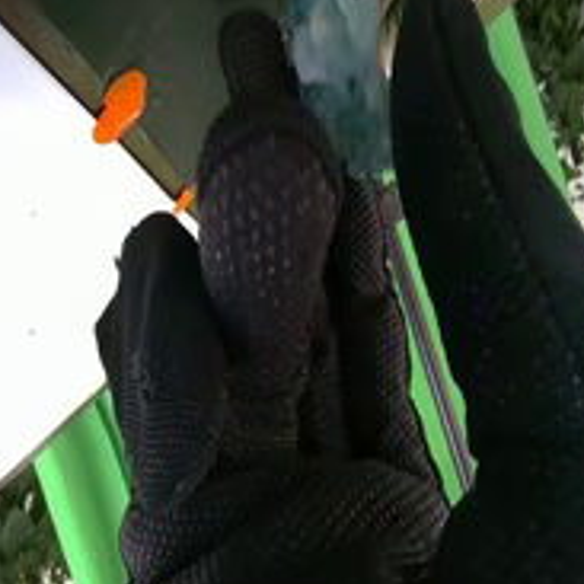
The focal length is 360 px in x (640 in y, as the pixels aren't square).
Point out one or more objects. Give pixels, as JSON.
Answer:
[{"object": "pale blue flower", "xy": [336, 49]}]

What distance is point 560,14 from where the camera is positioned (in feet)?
9.35

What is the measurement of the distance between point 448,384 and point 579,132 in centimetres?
334.2

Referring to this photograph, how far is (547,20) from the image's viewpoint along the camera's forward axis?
9.320ft

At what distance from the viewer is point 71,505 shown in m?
1.28

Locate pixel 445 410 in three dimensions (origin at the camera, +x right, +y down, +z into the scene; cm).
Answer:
(19.4, 8.4, 46.8)

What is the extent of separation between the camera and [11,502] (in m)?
2.35

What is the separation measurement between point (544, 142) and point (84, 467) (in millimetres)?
1842

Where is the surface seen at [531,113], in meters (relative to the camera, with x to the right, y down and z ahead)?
(0.899, -0.379, 1.369)

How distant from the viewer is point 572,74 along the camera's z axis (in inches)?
113.15

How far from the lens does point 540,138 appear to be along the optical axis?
4.485 feet

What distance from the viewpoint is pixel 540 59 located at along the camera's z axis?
286.2cm

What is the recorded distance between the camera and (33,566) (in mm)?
2322

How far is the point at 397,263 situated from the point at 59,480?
1.33m

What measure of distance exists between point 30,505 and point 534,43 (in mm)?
4165
